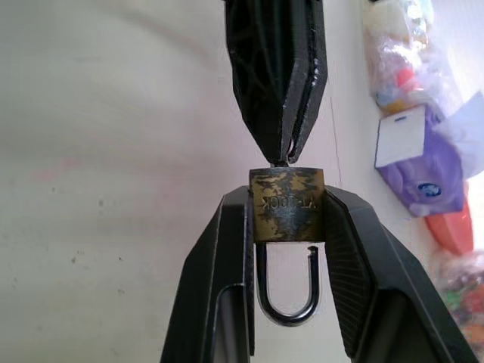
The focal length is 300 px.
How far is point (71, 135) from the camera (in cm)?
13.1
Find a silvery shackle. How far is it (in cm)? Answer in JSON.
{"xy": [289, 319], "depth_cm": 9.2}
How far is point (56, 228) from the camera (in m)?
0.119
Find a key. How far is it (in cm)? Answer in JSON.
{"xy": [280, 165], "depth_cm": 9.7}
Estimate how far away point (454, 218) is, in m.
0.396
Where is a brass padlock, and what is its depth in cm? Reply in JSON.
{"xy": [287, 203], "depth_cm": 9.0}
